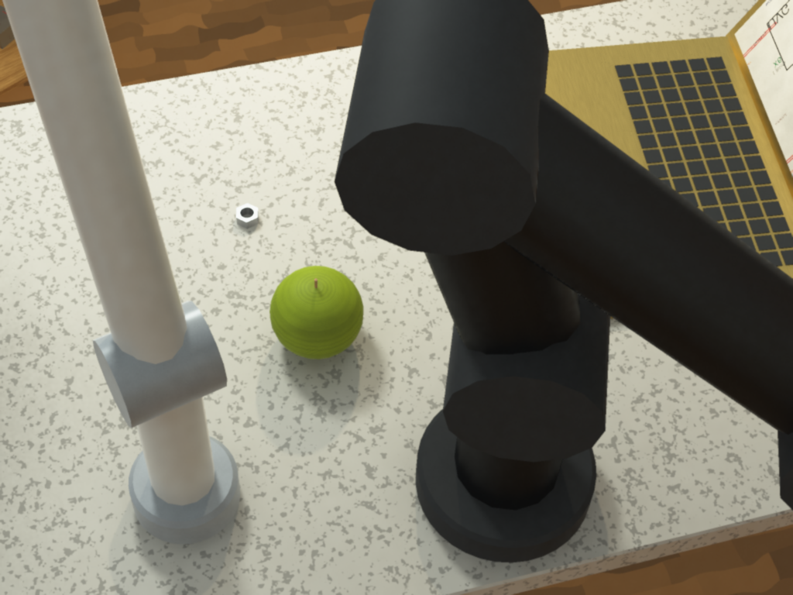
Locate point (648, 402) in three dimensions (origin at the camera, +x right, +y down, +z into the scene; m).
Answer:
(0.213, 0.089, 1.159)

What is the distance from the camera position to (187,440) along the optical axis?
3.211ft

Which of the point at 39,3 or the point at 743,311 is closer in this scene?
the point at 39,3

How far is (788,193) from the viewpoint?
1283mm

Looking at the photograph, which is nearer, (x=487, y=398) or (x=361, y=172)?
(x=361, y=172)

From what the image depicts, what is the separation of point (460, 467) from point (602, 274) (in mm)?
313

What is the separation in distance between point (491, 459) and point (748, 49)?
590mm

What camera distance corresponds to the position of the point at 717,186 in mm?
1284

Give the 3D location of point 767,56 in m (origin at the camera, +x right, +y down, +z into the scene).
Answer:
(0.363, -0.237, 1.345)

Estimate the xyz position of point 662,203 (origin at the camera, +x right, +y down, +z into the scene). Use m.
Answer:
(0.153, -0.054, 0.789)

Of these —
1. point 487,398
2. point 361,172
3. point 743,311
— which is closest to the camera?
point 361,172

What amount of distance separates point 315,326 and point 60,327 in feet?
0.765

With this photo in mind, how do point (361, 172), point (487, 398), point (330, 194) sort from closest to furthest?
point (361, 172) → point (487, 398) → point (330, 194)

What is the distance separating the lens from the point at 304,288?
112.7 centimetres

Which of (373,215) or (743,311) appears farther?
(743,311)

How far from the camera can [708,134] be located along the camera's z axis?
52.05 inches

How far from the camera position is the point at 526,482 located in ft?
3.356

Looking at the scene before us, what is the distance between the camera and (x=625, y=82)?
53.51 inches

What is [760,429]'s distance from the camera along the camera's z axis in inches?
45.14

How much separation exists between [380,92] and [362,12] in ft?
6.153

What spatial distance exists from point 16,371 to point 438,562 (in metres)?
0.392

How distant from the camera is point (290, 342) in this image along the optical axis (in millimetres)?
1135

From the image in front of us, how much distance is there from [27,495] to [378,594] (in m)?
0.291
